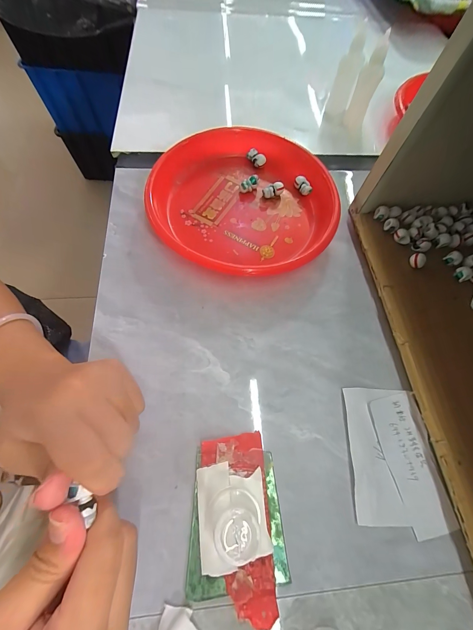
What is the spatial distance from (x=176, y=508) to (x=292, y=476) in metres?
0.087

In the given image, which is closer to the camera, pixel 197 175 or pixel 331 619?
pixel 331 619

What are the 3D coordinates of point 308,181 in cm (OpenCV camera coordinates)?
(8.3, -15.4, 30.5)

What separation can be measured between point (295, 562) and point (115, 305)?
0.802 ft

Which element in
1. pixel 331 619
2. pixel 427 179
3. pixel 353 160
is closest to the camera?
pixel 331 619

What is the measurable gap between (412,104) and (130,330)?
0.296 m

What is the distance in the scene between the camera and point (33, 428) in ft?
0.463

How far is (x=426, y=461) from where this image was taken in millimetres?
212

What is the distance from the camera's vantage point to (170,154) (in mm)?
291

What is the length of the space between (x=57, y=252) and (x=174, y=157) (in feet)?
6.701

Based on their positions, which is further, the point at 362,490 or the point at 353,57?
the point at 353,57

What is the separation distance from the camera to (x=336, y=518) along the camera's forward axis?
193 mm

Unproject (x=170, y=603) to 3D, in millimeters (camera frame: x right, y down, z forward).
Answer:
(-42, 183, 169)

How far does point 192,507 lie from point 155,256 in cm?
21.8

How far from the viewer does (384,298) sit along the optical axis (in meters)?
0.253

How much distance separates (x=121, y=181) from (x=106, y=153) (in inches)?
43.19

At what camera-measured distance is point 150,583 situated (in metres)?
0.174

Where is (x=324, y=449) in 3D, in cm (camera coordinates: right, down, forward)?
(7.0, 10.7, 21.1)

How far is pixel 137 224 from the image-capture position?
0.286 meters

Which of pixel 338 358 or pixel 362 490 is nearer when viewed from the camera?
pixel 362 490

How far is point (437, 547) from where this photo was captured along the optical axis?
191 mm

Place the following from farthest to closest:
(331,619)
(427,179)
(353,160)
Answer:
(353,160), (427,179), (331,619)

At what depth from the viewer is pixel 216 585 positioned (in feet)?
0.567
